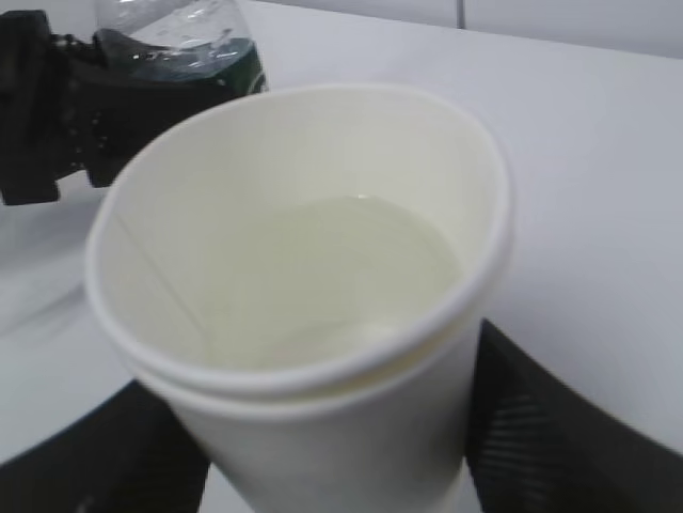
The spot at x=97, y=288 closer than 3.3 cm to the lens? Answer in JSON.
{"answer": false}
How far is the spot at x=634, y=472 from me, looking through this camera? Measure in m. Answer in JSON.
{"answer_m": 0.063}
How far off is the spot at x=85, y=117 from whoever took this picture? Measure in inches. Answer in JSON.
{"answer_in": 9.8}
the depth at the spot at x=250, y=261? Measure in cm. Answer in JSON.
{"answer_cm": 12.6}
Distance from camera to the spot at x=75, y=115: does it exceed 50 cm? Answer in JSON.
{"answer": false}
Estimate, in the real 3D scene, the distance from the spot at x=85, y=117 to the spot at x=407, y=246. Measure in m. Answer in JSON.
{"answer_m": 0.194}
